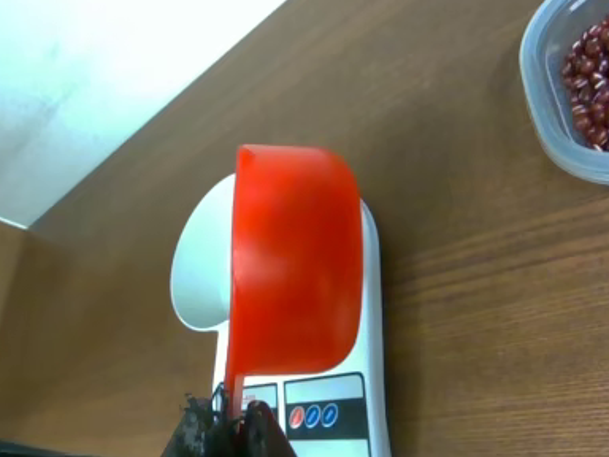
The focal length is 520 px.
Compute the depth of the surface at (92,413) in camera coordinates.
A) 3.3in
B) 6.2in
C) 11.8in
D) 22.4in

D) 22.4in

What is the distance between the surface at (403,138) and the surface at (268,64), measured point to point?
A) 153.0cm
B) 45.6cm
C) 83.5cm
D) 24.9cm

D) 24.9cm

